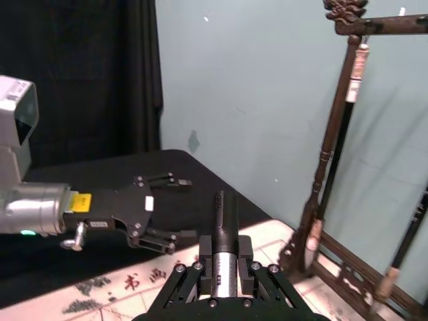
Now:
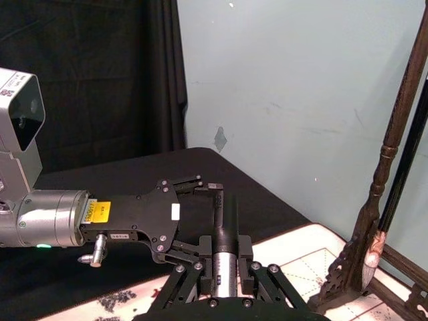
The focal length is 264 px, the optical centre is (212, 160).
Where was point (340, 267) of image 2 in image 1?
[289, 252]
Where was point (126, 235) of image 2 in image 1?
[104, 223]
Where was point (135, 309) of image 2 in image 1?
[110, 293]
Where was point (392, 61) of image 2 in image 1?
[335, 81]
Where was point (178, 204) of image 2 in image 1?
[151, 197]
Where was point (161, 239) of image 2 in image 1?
[136, 226]
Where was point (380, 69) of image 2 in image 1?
[326, 87]
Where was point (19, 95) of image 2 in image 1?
[21, 100]
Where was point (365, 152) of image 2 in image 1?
[315, 156]
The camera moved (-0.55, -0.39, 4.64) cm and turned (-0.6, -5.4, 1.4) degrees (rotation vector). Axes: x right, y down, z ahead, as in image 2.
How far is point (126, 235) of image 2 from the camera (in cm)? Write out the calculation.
In image 1: (104, 223)
Lens distortion: small
Without the rotation = (104, 223) rotated by (0.6, 5.4, -1.4) degrees = (134, 220)
Shift in y = 220 − 235 = -15 px
Pixels from centre = 220 − 160 = 60 px
Depth = (focal length × move down − pixels from centre × move ahead) ÷ shift = (264 × (-0.39) − 60 × 4.64) ÷ (-15) = (-102.96 − 278.4) ÷ (-15) = -381.36 ÷ (-15) = 25.4 cm
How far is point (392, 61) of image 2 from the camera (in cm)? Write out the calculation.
In image 1: (335, 81)
Lens distortion: small
Without the rotation = (335, 81) rotated by (0.6, 5.4, -1.4) degrees = (365, 70)
Shift in x = 365 − 392 = -27 px
Pixels from centre = 365 − 212 = 153 px
Depth = (focal length × move right − pixels from centre × move ahead) ÷ shift = (264 × (-0.55) − 153 × 4.64) ÷ (-27) = (-145.2 − 709.92) ÷ (-27) = -855.12 ÷ (-27) = 31.7 cm
